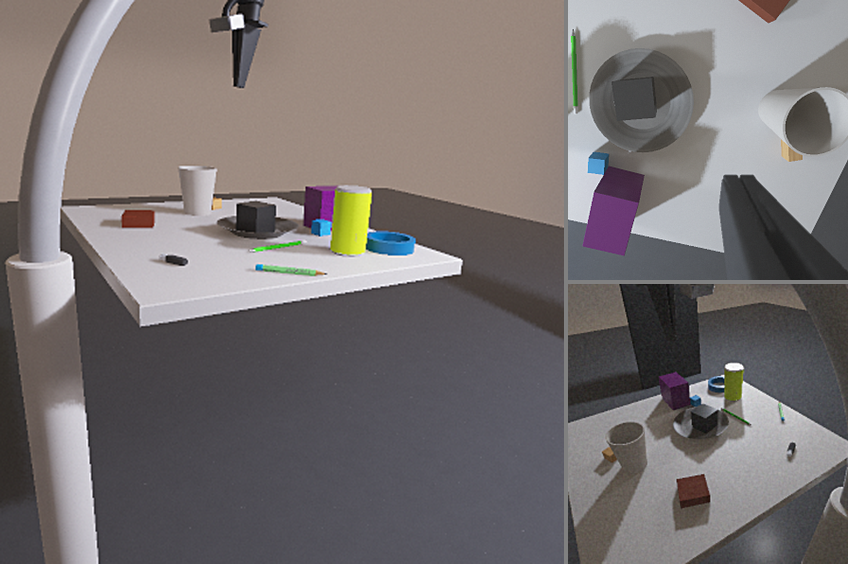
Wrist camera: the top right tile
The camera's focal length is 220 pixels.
Operator: How much distance separates the camera from the cube at x=597, y=163 in cm?
Robot: 35.0 cm.
Operator: In terms of distance to the camera, which is greater: the pen at x=574, y=72 or the cup at x=809, y=118?
Robot: The cup.
Operator: Please determine how far apart the cube at x=597, y=163 and the pen at x=574, y=72 are. Give it in cm.
Robot: 15.9 cm.
Operator: Guess how far the plate at x=666, y=96 is from the lens. Give it in cm.
Robot: 36.4 cm.
Operator: Let me know the depth of the box at x=614, y=211. Give it in cm.
Robot: 31.9 cm.
Operator: Tell me how far into the scene the point at x=711, y=132 sits, measured from the camera. Give it in cm.
Robot: 40.4 cm.
